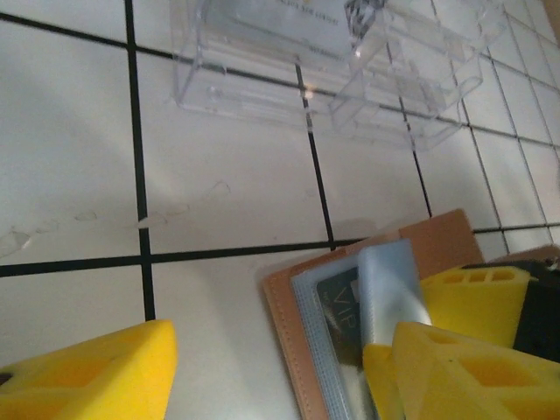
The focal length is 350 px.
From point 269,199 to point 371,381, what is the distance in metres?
0.097

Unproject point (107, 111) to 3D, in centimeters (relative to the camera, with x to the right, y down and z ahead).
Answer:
(-7.3, -4.3, 14.7)

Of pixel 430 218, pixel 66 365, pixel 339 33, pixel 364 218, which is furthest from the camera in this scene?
pixel 430 218

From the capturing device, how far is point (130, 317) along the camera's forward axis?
13.0 centimetres

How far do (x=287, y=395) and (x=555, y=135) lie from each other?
499 millimetres

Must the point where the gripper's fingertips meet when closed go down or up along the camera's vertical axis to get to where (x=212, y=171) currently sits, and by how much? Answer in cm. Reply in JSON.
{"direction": "up", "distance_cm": 5.3}

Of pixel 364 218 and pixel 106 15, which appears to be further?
pixel 364 218

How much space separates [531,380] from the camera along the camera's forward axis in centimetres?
6.4

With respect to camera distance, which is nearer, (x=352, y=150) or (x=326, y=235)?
(x=326, y=235)

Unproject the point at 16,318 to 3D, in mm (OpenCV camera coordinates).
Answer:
(-86, 35, 112)

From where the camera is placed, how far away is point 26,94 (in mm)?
132

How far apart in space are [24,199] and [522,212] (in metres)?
0.392

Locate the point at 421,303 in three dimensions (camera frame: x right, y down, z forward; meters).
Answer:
(0.076, 0.049, 0.184)

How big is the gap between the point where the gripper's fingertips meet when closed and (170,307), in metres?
0.064

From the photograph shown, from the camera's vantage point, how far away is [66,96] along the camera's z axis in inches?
5.48

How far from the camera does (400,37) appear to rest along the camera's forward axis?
0.298m

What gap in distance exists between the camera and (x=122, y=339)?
79 millimetres

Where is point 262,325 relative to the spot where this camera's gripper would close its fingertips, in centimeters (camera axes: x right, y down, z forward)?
(-0.9, 1.7, 6.4)

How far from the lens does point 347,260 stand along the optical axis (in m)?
0.179

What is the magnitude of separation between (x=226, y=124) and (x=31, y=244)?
0.328ft

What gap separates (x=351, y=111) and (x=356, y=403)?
0.567 ft

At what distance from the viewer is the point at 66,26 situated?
14.7 cm

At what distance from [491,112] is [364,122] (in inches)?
8.20

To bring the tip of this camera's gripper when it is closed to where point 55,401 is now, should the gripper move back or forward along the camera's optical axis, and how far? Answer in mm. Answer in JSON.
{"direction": "back", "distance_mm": 35}

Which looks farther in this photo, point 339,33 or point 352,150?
point 352,150

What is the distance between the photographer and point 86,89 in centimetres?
14.4

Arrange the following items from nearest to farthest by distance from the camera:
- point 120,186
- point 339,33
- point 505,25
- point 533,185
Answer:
point 120,186, point 339,33, point 533,185, point 505,25
